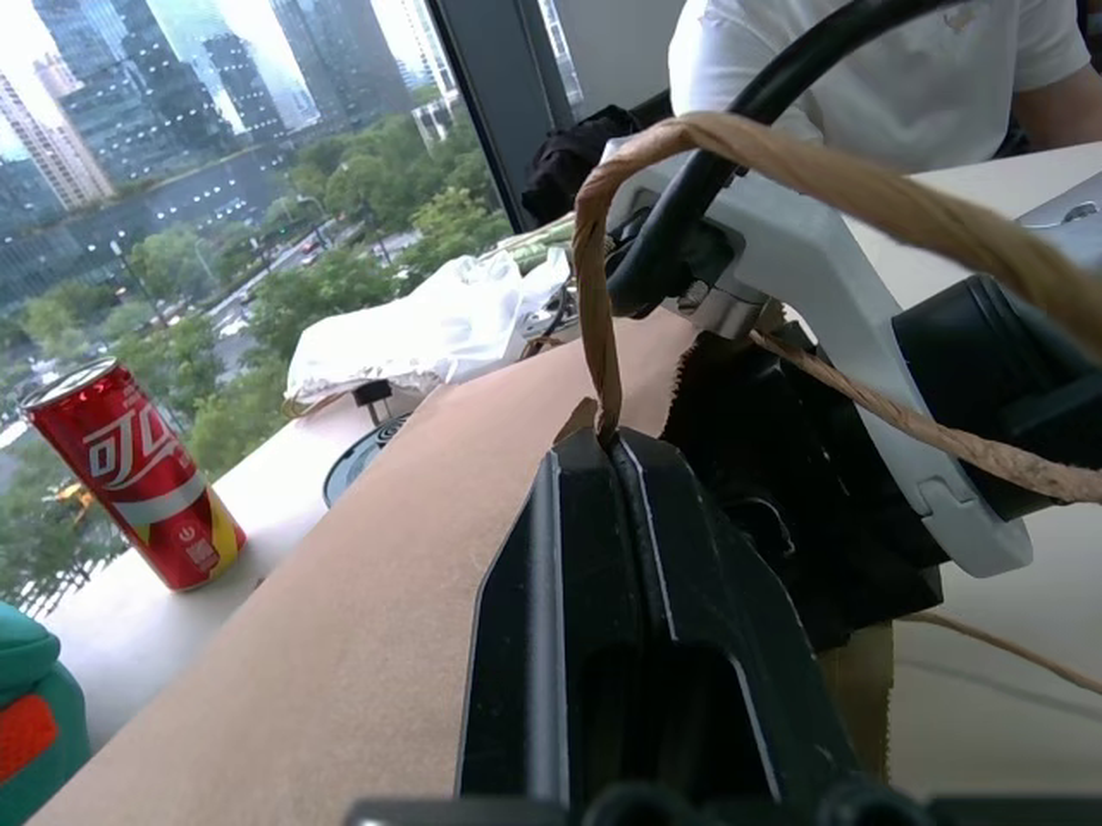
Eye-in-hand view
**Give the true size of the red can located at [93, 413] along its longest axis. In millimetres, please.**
~153 mm

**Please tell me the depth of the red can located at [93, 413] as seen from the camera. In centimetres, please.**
~39.6 cm

